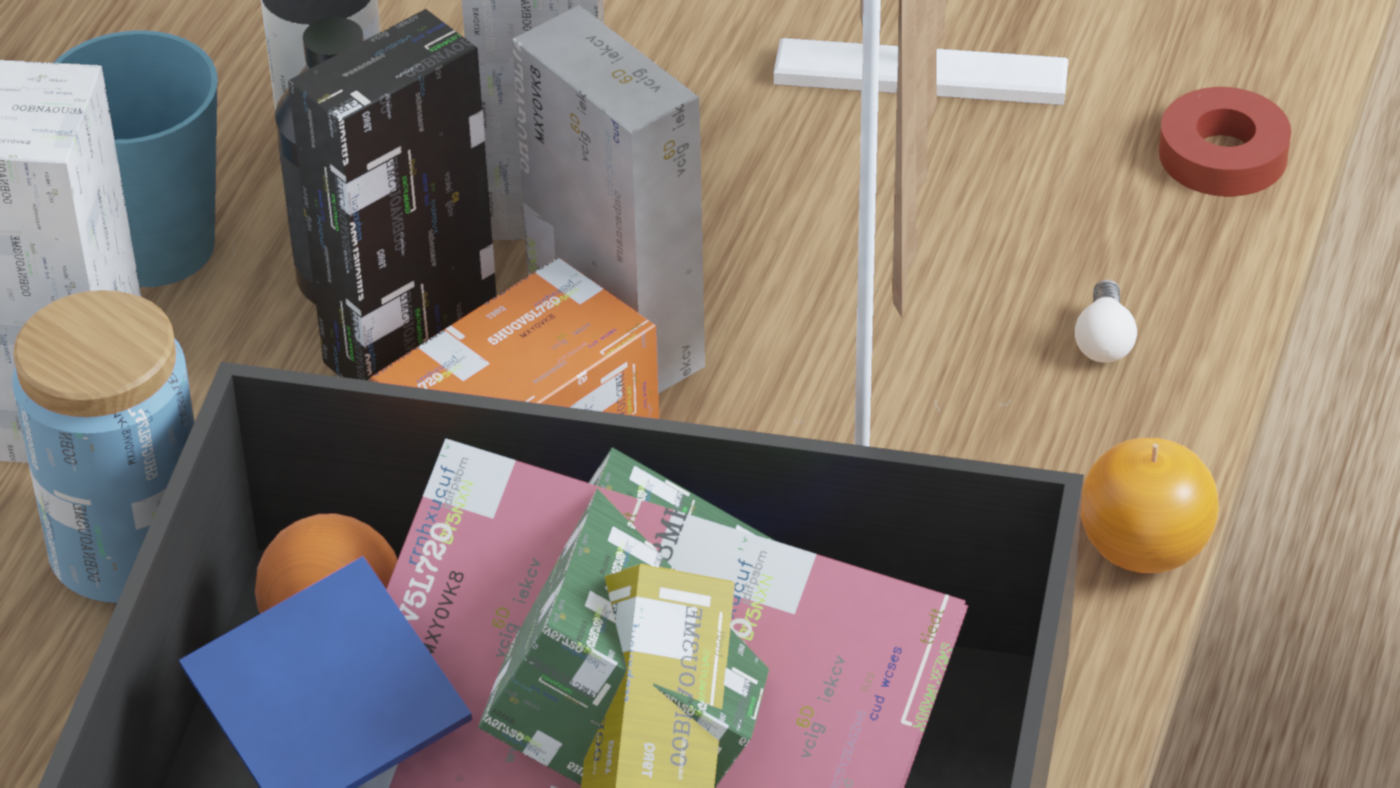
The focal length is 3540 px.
the camera and the bulb located at (1105, 325) less than 0.9 meters apart?
(a) No (b) Yes
-> (a) No
what's the real distance the bulb located at (1105, 325) to the box located at (394, 192)
(a) 0.4 meters (b) 0.6 meters (c) 0.9 meters (d) 1.4 meters
-> (a) 0.4 meters
Give me the range from the camera to the box located at (394, 192).
(a) 1.7 meters (b) 0.8 meters
-> (a) 1.7 meters
distance from camera to the jar located at (100, 429)?
(a) 0.7 meters (b) 1.6 meters
-> (b) 1.6 meters
Range to the surface at (458, 657)?
(a) 0.4 meters (b) 1.5 meters (c) 0.8 meters (d) 0.2 meters
-> (b) 1.5 meters
I need the actual distance from the jar located at (100, 429) to the surface at (392, 610), not the on-screen one.
(a) 0.2 meters (b) 0.5 meters (c) 0.3 meters (d) 0.4 meters
-> (a) 0.2 meters
What's the spatial distance between the surface at (652, 179) and the surface at (1228, 198)?
(a) 0.6 meters (b) 0.2 meters (c) 0.4 meters (d) 0.1 meters
-> (c) 0.4 meters
What distance separates the surface at (785, 432) from the camera?
(a) 0.6 meters (b) 1.0 meters (c) 1.8 meters (d) 3.0 meters
-> (c) 1.8 meters
